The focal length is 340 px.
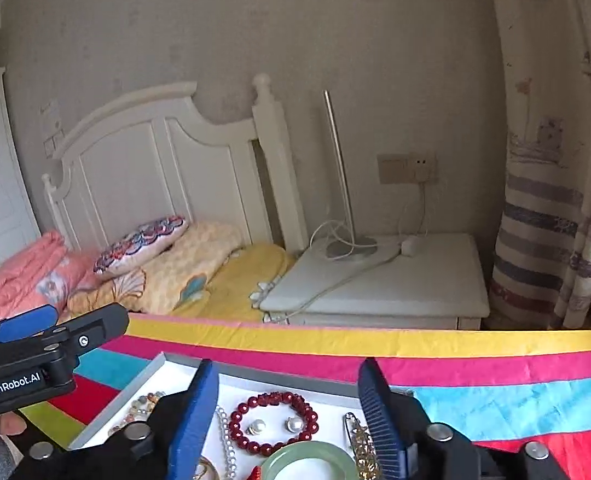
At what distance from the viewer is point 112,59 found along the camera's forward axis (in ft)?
3.826

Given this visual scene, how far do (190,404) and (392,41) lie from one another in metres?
1.000

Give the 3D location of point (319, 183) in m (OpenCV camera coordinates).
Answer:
(0.077, -0.181, 1.067)

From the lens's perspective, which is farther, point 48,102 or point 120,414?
point 48,102

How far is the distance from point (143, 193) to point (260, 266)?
67.3 centimetres

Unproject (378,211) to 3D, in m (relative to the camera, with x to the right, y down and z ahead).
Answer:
(0.258, -0.091, 1.027)

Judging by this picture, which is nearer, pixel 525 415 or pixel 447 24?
pixel 525 415

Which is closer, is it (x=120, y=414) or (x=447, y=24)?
(x=120, y=414)

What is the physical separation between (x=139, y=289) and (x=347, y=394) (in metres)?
0.782

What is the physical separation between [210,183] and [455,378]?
41.44 inches

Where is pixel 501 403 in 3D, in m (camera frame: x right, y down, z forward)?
(0.188, 0.140, 0.235)

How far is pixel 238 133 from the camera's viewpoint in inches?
41.58

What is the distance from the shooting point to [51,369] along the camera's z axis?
98 mm

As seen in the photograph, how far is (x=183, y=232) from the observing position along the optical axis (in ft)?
3.687

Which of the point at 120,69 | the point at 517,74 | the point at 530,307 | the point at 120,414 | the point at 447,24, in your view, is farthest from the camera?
the point at 120,69

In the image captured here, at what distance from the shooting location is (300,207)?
1.101 m

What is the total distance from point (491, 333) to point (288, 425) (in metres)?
0.245

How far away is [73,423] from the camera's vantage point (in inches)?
11.82

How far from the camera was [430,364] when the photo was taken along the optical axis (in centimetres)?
30.8

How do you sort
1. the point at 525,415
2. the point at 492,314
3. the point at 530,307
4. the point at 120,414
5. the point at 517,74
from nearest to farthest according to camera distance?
the point at 525,415 → the point at 120,414 → the point at 517,74 → the point at 530,307 → the point at 492,314

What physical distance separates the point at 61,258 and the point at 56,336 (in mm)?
1291

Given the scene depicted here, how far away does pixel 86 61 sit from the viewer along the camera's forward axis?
1217 millimetres

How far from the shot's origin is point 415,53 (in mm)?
802
